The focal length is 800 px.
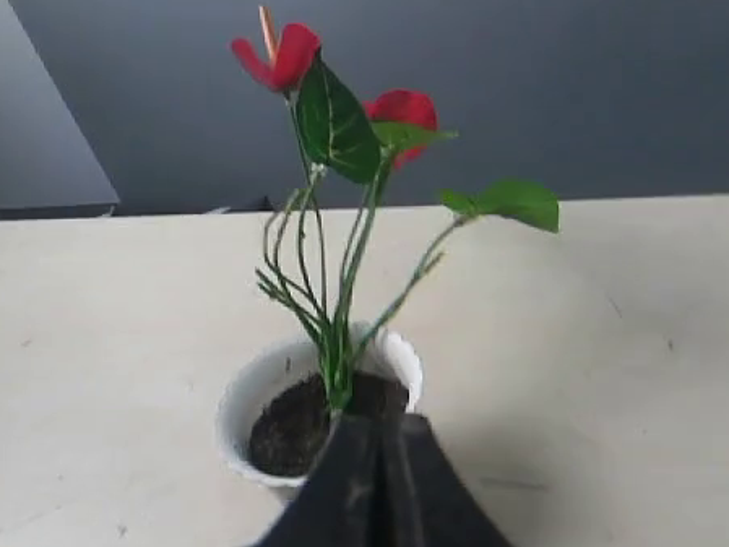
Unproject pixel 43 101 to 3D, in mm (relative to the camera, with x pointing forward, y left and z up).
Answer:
(1511, 597, 321)

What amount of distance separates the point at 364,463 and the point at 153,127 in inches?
50.82

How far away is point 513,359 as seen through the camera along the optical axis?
0.566 m

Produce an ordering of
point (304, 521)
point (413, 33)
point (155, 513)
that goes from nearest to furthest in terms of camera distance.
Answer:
point (304, 521), point (155, 513), point (413, 33)

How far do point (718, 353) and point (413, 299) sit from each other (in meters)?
0.233

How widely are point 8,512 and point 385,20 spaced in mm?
713

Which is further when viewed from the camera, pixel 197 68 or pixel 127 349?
pixel 197 68

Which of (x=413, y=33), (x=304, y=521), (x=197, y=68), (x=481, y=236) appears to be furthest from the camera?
(x=197, y=68)

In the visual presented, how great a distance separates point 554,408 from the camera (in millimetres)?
522

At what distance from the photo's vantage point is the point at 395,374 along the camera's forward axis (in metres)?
0.488

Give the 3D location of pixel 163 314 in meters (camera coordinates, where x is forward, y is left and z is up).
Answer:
(0.729, 0.181, -0.037)

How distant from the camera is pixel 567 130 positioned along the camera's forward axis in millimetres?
1030

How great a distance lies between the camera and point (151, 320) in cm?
72.4

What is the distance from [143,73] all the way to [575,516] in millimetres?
1014

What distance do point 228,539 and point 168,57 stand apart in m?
0.870

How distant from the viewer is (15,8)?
1.256 m

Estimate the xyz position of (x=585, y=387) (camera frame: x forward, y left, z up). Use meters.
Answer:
(0.528, -0.146, -0.075)

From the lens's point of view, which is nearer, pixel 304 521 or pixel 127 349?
pixel 304 521

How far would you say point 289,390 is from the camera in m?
0.512

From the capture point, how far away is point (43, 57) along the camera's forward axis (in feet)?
4.283

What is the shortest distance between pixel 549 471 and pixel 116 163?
3.687 feet

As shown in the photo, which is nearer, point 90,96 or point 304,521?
point 304,521

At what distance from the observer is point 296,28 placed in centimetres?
51.0
